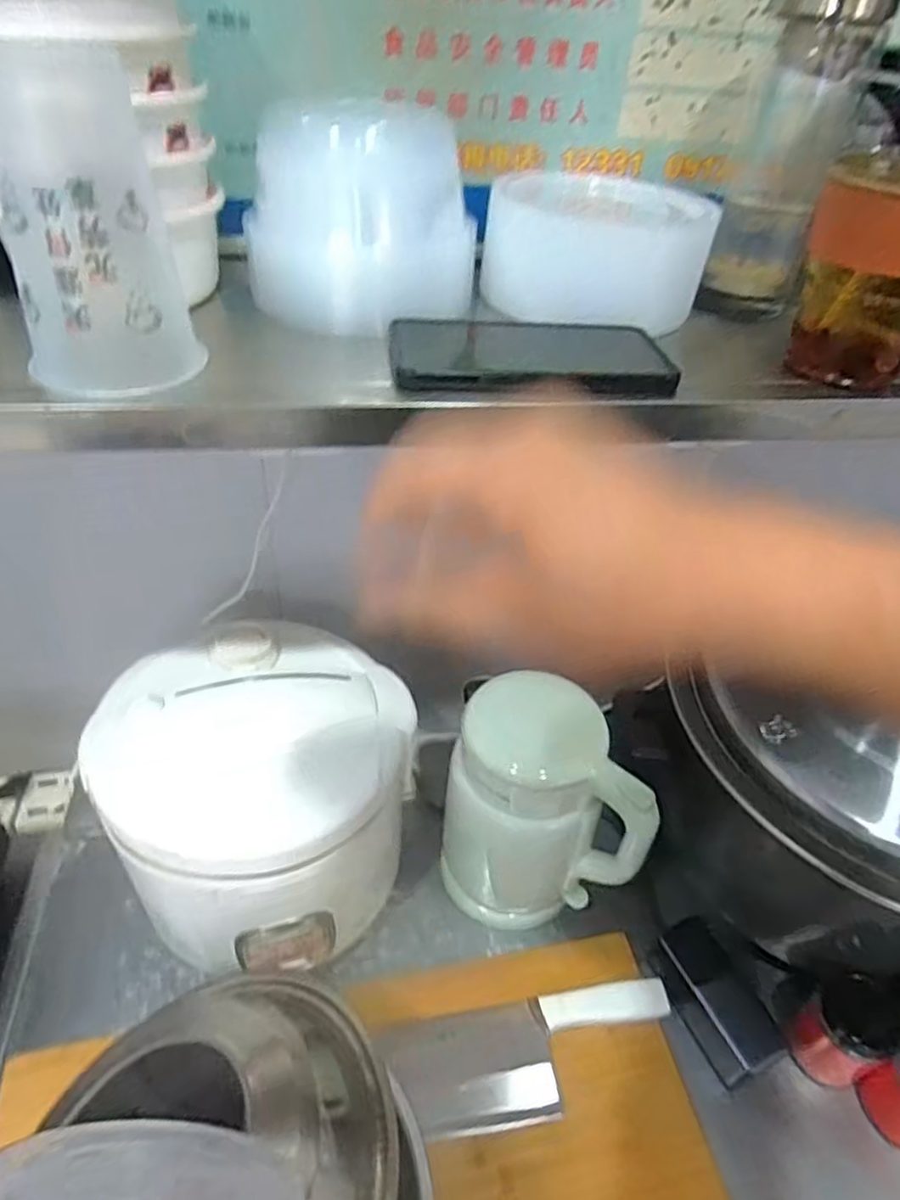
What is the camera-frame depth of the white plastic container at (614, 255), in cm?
47.2
